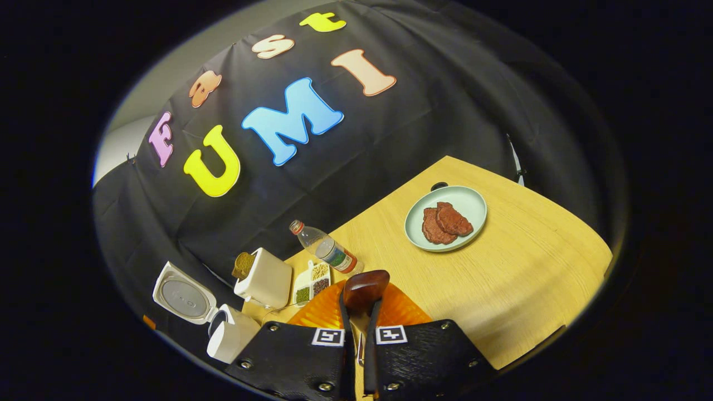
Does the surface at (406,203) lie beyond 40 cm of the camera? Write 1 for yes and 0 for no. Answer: 1
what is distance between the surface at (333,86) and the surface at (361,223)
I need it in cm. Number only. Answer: 59.2
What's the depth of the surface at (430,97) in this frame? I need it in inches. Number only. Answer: 21.9
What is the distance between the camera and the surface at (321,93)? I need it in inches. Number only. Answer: 21.4
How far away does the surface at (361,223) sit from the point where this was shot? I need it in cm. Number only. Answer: 59.1
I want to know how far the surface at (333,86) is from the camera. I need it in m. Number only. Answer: 0.535
